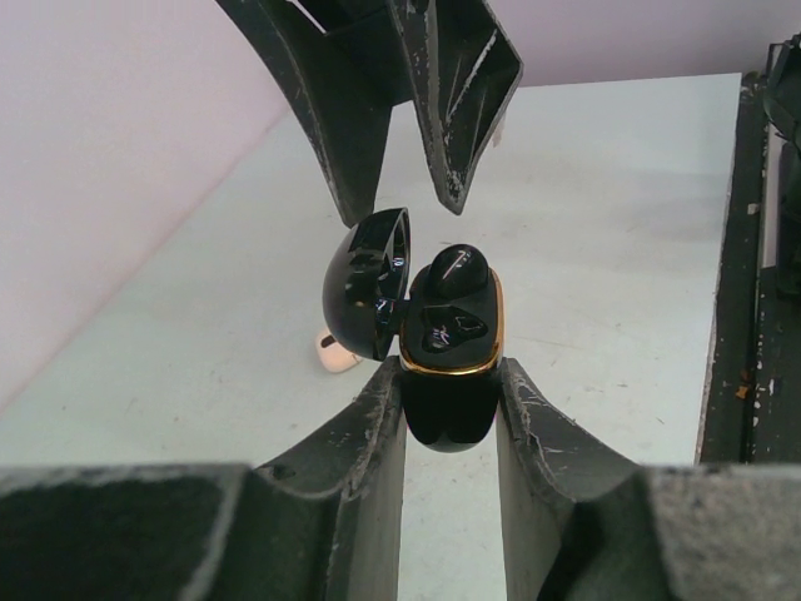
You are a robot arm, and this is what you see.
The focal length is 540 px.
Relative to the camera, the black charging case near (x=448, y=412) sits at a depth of 12 cm.
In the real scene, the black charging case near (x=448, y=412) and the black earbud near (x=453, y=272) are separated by 3 cm, point to point.
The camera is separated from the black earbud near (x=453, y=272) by 13 cm.
